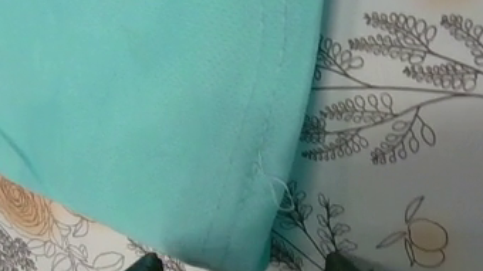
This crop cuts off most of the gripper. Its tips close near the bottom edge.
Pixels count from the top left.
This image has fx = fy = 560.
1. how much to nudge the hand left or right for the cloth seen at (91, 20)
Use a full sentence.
Laterally, the cloth lies away from the gripper tips by 1.7 in left.
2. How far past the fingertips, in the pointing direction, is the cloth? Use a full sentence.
In the gripper's forward direction, the gap from the tips to the cloth measures 2.3 in.
